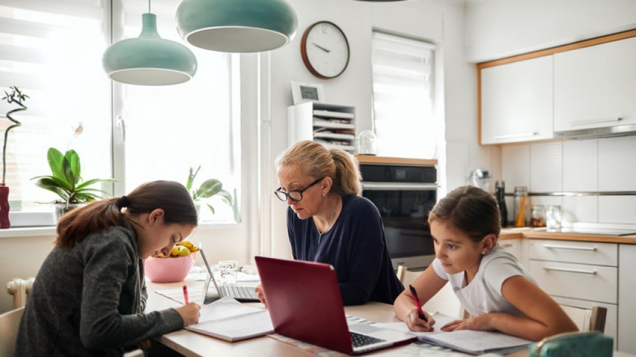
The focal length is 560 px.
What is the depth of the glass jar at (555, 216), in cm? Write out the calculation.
Edge pixels: (554, 205), (554, 231)
True size: about 19.3 cm
Apparent size = 231 - 205 = 26 px
Distance from the camera = focal length * true size / apparent size = 560 * 19.3 / 26 = 415.7 cm
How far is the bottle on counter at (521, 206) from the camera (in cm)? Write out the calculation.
Edge pixels: (521, 186), (521, 227)
True size: about 32.0 cm
Apparent size = 227 - 186 = 41 px
Distance from the camera = focal length * true size / apparent size = 560 * 32.0 / 41 = 437.1 cm
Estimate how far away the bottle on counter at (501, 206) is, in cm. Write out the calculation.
Edge pixels: (498, 180), (503, 227)
True size: about 37.6 cm
Apparent size = sqrt((503 - 498)^2 + (227 - 180)^2) = 47 px
Distance from the camera = focal length * true size / apparent size = 560 * 37.6 / 47 = 448.0 cm
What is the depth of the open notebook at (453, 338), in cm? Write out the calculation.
Edge pixels: (376, 324), (530, 343)
True size: about 37.1 cm
Apparent size = sqrt((530 - 376)^2 + (343 - 324)^2) = 155 px
Distance from the camera = focal length * true size / apparent size = 560 * 37.1 / 155 = 134.0 cm
